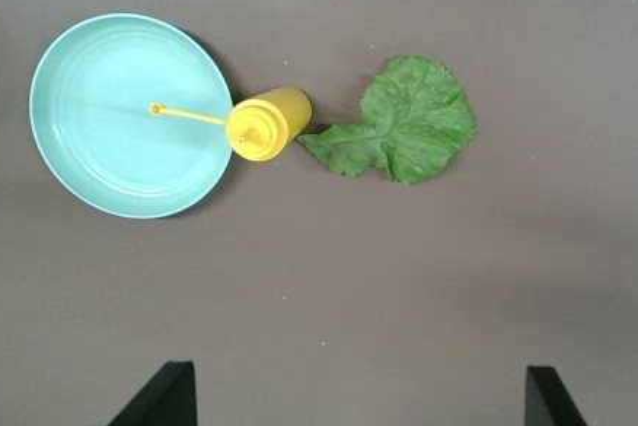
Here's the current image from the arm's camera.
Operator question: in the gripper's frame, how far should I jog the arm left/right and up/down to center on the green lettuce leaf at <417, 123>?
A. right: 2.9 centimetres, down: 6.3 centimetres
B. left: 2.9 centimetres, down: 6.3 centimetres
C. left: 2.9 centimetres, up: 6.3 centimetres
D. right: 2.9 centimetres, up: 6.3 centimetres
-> D
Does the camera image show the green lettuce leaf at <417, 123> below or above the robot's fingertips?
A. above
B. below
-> A
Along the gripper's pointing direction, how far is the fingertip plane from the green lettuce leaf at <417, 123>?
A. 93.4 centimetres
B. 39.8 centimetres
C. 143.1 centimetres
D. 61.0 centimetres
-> B
